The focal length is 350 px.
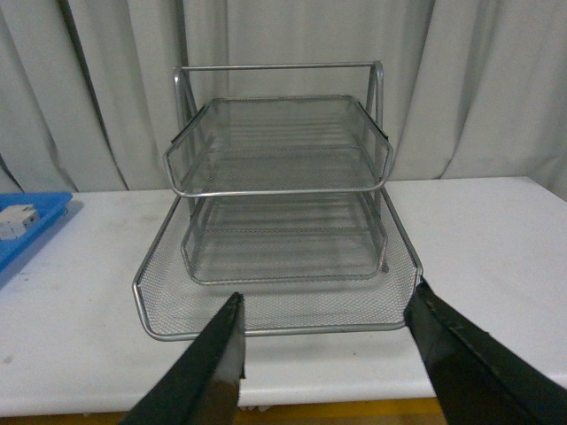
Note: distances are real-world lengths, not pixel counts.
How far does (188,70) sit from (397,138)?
403 millimetres

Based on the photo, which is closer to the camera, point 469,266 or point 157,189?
point 469,266

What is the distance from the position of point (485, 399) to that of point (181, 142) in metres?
0.448

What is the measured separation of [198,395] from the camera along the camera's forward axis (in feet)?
0.209

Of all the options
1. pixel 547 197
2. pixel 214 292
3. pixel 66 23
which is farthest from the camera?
pixel 547 197

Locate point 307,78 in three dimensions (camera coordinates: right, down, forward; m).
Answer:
(0.043, -0.246, 0.624)

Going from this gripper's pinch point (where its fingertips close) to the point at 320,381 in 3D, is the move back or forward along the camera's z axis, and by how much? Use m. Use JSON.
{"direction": "forward", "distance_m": 0.262}

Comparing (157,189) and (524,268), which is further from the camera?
(157,189)

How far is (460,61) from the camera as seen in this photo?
601 millimetres

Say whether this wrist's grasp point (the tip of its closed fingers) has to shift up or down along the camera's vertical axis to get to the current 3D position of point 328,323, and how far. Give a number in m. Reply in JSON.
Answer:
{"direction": "down", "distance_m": 0.073}

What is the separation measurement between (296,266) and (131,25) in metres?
0.470

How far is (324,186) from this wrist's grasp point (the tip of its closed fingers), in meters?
0.283

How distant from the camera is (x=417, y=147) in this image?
2.272 ft

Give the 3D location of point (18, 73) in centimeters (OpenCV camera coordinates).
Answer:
(-45.2, -24.3, 59.4)

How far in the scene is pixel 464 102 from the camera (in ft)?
2.108

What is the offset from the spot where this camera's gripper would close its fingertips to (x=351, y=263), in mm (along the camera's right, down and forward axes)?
(92, 47, 424)

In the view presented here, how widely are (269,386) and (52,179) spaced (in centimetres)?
62.0

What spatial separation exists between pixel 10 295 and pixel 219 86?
460mm

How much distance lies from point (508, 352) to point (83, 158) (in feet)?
2.514

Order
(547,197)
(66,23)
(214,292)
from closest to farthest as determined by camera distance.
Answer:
(214,292)
(66,23)
(547,197)

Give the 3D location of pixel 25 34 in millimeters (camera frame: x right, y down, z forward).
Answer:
(-408, -288, 552)

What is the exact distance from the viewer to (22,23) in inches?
21.44

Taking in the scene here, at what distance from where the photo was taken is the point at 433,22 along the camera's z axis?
567 millimetres

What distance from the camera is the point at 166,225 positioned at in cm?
39.2

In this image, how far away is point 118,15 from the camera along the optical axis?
1.818ft

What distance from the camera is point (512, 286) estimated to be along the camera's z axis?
477 mm
